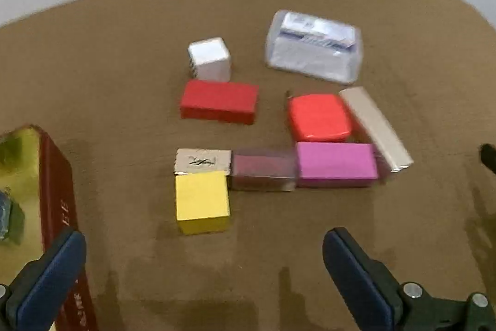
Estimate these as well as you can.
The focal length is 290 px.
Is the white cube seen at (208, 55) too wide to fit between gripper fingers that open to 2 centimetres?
yep
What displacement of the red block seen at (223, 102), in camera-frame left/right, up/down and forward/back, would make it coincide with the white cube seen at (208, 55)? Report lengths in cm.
1.2 left, 4.0 up, 0.7 forward
